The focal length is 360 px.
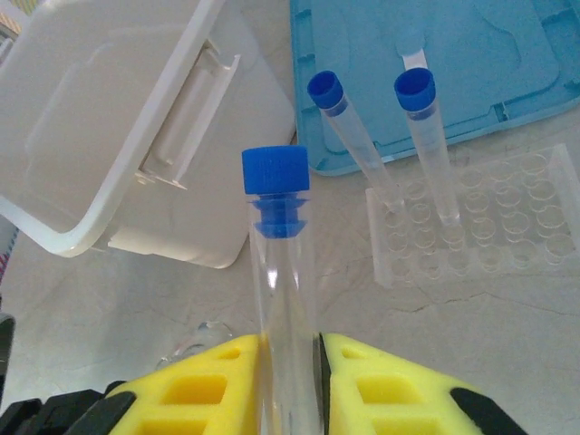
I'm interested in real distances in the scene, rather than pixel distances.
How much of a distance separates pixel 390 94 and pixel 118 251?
0.378 meters

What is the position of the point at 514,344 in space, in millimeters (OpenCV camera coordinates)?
(151, 83, 233)

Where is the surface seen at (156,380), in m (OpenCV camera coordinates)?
(-0.024, 0.030, 0.067)

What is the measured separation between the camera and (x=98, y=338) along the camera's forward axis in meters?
0.428

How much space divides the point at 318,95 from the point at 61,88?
0.416 m

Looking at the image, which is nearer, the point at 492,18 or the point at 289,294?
the point at 289,294

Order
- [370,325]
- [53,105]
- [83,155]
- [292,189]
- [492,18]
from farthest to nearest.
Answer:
[83,155] → [53,105] → [492,18] → [370,325] → [292,189]

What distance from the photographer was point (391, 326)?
0.273 metres

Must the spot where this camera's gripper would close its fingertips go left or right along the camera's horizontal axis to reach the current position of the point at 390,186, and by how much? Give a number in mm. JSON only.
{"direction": "right", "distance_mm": 76}

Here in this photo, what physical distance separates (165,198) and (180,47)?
102mm

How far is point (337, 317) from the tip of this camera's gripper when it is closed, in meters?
0.212

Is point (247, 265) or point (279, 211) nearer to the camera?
point (279, 211)

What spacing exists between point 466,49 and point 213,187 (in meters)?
0.255

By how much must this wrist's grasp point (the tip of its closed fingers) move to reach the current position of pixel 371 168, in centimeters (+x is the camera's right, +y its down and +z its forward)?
(5.4, -6.8, 13.7)

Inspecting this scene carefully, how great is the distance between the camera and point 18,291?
1.802 feet

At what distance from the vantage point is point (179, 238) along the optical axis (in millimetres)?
284

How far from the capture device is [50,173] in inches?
17.71

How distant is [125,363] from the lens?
0.392 metres

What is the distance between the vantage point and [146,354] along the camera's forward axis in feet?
1.252

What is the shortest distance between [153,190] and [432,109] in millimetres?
180

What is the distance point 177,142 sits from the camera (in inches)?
9.46

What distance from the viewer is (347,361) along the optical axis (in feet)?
0.242

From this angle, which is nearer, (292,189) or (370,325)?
(292,189)

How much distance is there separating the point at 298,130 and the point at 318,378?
0.304 m

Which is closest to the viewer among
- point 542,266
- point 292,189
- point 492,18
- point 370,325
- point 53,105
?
point 292,189

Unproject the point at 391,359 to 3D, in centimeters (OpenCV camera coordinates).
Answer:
(2.2, 3.0, 7.5)

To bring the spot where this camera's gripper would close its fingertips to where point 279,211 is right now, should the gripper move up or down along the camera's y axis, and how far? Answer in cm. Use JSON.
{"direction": "up", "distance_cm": 3.7}
